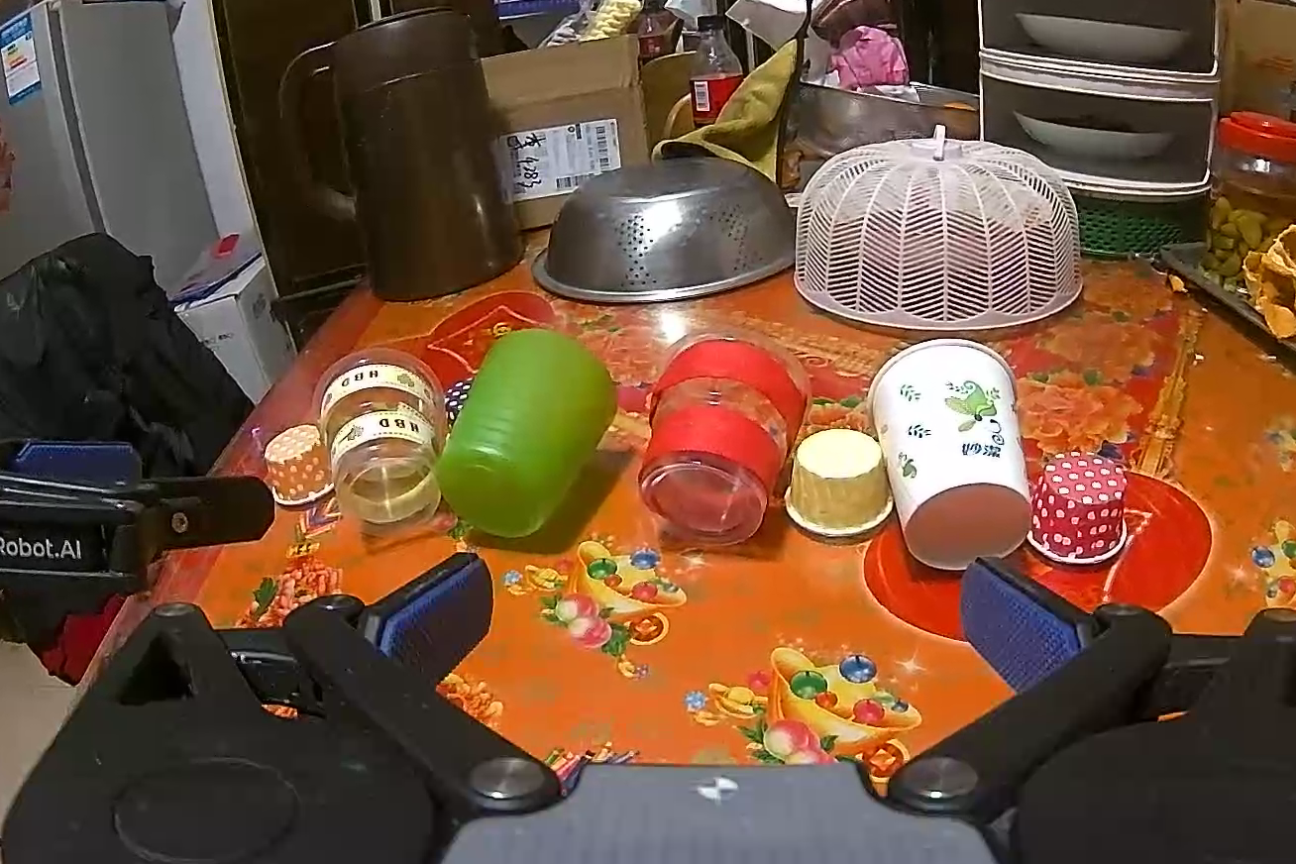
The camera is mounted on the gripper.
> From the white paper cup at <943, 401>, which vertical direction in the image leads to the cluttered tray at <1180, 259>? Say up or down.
up
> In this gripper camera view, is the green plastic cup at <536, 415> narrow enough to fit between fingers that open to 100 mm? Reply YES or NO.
YES
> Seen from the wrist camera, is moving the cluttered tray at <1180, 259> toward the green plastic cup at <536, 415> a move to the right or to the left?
left
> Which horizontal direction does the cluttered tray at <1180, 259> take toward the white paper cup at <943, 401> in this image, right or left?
left
